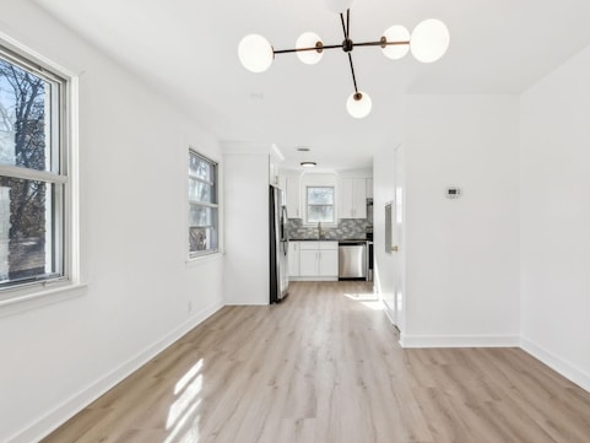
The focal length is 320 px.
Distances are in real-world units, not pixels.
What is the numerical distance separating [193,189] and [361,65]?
101 inches

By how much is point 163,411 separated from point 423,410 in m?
1.64

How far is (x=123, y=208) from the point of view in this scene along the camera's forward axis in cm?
271

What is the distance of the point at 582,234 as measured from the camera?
2.12m

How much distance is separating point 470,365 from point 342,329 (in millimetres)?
1434

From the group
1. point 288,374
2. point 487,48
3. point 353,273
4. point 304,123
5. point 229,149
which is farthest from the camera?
point 353,273

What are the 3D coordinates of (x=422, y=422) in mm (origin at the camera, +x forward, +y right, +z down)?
(1805, 759, 1189)

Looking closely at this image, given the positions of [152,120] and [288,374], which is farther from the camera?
[152,120]

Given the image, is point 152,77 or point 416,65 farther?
point 152,77

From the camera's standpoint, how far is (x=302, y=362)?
9.09 ft

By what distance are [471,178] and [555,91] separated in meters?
0.93

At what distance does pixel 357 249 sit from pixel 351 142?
2.85 metres

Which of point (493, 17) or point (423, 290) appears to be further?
point (423, 290)

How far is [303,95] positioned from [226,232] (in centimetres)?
257

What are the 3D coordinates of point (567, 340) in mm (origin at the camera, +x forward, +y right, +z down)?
(2245, 2111, 922)

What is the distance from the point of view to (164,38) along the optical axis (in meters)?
2.27

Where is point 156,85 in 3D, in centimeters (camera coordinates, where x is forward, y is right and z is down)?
(303, -118, -118)

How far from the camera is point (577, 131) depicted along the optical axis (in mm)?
2174

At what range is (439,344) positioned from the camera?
2.95 metres

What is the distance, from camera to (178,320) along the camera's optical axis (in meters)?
3.55

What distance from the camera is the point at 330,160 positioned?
5977 mm

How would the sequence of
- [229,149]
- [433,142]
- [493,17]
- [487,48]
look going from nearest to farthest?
[493,17] → [487,48] → [433,142] → [229,149]

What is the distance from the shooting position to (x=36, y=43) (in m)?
2.00
